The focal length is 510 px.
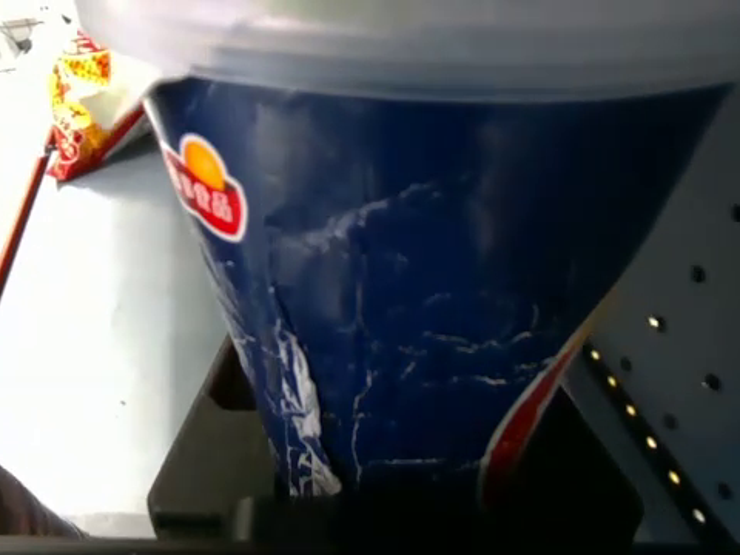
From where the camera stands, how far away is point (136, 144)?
44.3 centimetres

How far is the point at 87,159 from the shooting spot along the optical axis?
39.7 centimetres

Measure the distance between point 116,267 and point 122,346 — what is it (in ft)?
0.233

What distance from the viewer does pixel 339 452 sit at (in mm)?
67

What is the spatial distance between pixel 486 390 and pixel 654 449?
167mm

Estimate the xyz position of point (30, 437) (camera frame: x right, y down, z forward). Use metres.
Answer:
(-0.184, 0.087, 0.254)

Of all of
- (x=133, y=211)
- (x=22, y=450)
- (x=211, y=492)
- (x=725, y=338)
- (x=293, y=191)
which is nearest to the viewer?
(x=293, y=191)

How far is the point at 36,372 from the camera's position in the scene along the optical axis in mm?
282

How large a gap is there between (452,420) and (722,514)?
0.163 meters

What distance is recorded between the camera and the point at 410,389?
0.061 meters

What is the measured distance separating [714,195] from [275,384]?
15.3 cm

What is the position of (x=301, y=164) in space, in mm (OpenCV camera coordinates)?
(-7, -11, 47)

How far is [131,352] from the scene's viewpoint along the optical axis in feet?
0.959

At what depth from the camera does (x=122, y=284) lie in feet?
1.076

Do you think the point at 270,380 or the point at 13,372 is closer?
the point at 270,380

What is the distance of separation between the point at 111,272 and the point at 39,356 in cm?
7.4

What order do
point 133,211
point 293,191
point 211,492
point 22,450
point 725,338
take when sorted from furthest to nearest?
point 133,211 > point 22,450 > point 725,338 > point 211,492 > point 293,191

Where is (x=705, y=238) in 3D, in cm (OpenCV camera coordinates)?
(10.2, -1.2, 16.4)

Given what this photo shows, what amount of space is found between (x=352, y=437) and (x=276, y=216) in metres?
0.031

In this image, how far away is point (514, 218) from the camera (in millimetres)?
49

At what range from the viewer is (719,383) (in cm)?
17.1

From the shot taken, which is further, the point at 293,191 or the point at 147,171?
the point at 147,171

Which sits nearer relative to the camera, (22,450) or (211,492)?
(211,492)
